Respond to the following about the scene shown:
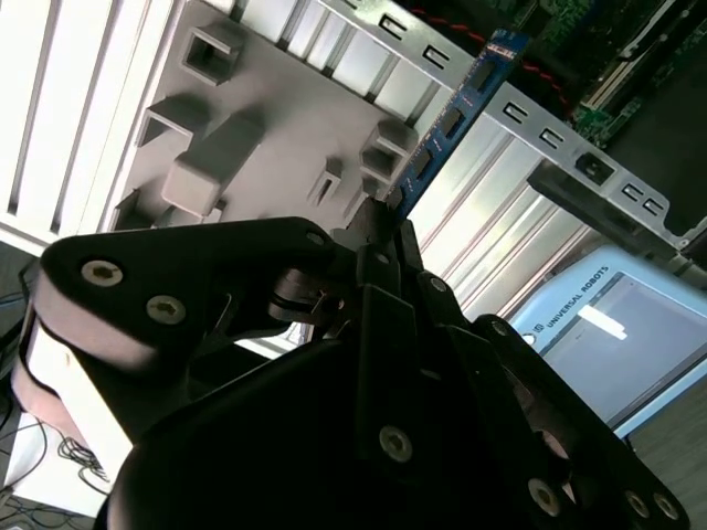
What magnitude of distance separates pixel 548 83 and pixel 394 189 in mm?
101

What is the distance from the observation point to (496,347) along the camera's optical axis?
0.380 feet

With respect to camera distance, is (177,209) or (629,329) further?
(629,329)

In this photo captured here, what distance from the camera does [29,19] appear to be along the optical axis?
0.330 m

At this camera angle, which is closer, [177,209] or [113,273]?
[113,273]

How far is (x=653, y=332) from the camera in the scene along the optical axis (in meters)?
0.449

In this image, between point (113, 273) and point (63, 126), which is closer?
point (113, 273)

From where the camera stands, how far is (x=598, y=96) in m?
0.332

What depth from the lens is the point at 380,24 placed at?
7.07 inches

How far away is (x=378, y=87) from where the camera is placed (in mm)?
351

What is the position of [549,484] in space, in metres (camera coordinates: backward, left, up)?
(-0.073, -0.033, -0.037)

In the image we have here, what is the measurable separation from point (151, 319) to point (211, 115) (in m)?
0.326

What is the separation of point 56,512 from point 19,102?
2.376m

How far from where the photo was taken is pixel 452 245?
1.396 feet

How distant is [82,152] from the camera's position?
1.262ft

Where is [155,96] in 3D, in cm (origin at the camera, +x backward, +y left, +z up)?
(-35.3, 16.0, 13.4)

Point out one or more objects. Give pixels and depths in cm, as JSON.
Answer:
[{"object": "ram", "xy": [453, 116], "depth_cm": 14.8}]

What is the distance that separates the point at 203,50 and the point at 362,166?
0.144 m
